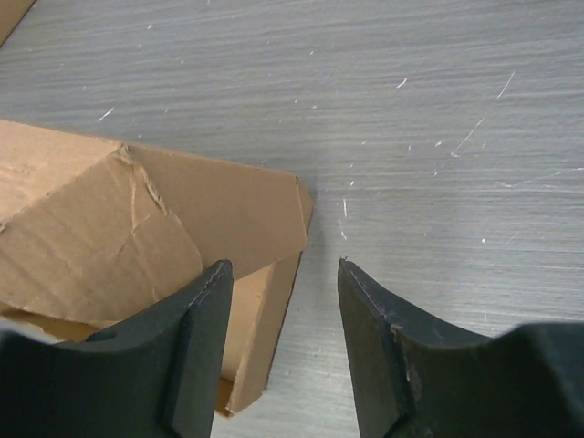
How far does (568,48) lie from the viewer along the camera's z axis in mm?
321

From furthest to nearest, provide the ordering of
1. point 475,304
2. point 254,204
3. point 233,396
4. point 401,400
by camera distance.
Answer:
point 475,304
point 233,396
point 254,204
point 401,400

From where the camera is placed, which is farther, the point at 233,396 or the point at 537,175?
the point at 537,175

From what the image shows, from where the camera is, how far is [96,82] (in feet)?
1.460

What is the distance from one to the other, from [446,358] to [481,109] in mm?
345

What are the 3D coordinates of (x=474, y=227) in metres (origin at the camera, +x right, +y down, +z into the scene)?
(0.163, 0.004, 0.310)

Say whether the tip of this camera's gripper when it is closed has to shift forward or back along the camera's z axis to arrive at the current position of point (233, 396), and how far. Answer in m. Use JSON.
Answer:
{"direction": "forward", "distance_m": 0.114}

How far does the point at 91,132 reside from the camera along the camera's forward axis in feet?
1.413

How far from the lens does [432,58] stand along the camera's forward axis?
0.349 m

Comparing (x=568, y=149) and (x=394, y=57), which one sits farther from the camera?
(x=394, y=57)

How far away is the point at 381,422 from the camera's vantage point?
8.2 centimetres

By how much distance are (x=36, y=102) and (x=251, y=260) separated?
17.19 inches

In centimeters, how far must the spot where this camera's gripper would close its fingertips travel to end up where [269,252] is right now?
8.1

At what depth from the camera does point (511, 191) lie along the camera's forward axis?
30.9 centimetres

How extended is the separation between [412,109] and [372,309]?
302mm

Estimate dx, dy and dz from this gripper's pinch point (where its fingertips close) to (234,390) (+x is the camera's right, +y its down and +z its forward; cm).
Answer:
(-3.6, 10.6, 11.5)

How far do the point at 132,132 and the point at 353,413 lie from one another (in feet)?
1.229

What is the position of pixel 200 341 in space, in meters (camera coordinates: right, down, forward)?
(-0.024, 0.032, 0.098)

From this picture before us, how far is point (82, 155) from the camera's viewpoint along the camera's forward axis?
11.5 cm

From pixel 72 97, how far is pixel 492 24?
483mm

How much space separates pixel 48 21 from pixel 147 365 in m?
0.601

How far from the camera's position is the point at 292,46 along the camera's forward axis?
0.389 m

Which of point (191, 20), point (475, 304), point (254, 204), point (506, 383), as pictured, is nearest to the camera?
point (506, 383)

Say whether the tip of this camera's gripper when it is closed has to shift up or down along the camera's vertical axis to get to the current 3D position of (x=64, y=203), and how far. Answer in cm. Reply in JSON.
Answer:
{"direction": "up", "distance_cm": 2.4}

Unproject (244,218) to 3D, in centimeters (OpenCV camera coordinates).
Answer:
(-2.3, -0.3, 19.6)

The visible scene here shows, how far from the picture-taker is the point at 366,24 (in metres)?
0.373
